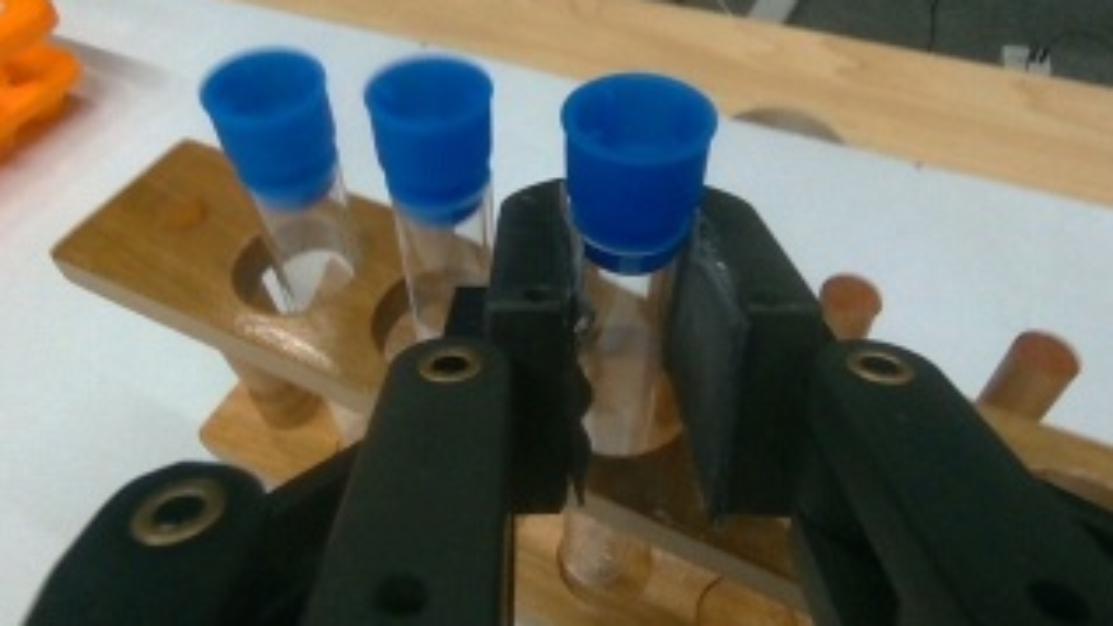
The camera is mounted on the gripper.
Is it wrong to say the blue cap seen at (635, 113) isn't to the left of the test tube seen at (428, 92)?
no
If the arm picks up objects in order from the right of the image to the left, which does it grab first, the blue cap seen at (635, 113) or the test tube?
the blue cap
